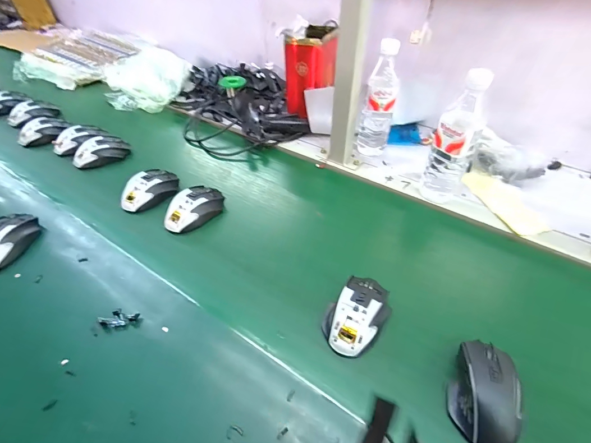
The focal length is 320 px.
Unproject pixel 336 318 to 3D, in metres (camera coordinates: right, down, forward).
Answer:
(0.053, 0.127, 0.415)

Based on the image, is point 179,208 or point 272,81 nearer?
point 179,208

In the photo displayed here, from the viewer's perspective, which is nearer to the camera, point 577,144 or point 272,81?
point 577,144

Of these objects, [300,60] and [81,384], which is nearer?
[81,384]

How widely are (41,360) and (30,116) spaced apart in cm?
70.7

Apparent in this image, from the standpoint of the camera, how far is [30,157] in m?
0.75

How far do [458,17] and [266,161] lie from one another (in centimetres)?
49.2

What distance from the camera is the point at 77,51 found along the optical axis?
112.2 centimetres

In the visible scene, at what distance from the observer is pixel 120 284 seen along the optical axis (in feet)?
1.55

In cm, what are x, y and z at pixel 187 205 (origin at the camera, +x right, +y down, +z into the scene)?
(-19.0, -2.8, 56.4)

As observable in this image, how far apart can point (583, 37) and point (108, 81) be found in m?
1.15

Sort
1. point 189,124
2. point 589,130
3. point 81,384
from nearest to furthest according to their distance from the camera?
point 81,384, point 589,130, point 189,124

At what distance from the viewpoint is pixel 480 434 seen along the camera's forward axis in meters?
0.33

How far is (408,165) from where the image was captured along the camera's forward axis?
0.69 m

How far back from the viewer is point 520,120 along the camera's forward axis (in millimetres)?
706

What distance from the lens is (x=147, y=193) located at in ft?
1.97

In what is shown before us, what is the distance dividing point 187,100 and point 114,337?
0.73 m

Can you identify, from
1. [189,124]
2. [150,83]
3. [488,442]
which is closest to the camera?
[488,442]

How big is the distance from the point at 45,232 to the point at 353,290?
1.730 feet

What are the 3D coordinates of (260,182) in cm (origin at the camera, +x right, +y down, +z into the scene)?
(-7.2, -8.0, 66.0)

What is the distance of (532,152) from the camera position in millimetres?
709

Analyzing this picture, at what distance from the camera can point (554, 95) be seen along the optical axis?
2.149 ft

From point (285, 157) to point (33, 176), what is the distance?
551 mm
